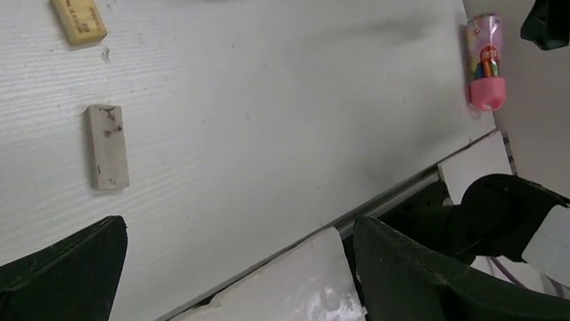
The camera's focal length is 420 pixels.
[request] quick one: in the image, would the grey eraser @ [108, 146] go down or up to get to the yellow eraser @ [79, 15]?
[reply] Up
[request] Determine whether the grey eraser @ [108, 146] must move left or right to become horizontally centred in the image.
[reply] Right
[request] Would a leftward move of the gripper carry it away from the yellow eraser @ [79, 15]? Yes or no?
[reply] No
